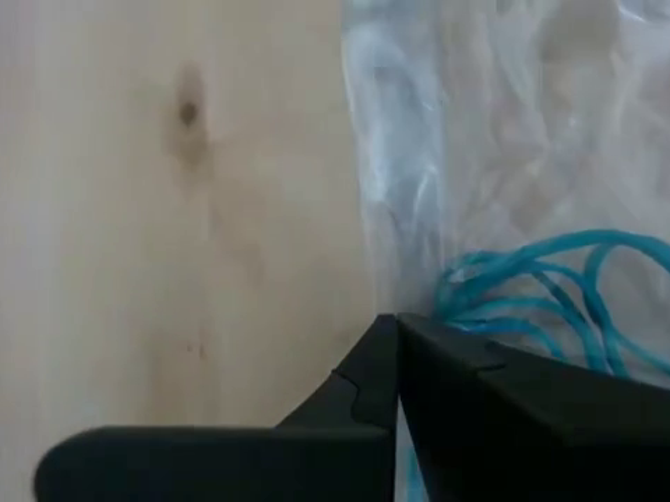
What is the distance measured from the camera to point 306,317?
0.109 metres

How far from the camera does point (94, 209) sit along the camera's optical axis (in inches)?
4.55

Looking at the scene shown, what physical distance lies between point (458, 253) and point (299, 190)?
0.042 metres

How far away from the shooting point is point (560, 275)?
0.354ft

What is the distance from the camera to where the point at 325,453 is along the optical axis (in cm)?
3.5

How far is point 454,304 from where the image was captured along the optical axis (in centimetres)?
10.7

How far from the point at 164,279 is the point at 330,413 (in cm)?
6.7

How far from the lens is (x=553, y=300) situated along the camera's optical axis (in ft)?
0.352

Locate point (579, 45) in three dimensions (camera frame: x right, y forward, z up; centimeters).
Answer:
(6.5, 11.6, 5.4)

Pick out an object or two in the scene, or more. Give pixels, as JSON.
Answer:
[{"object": "clear bag", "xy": [518, 126]}]

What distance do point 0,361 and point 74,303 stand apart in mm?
22

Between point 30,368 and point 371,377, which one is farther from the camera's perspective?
point 30,368

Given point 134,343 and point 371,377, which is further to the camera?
point 134,343

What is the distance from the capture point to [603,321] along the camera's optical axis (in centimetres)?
10.6

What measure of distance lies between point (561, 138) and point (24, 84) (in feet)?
0.458

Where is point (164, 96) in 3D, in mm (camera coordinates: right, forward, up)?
(-44, 119, 40)

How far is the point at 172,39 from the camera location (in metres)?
0.120

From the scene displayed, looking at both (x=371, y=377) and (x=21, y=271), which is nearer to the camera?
(x=371, y=377)
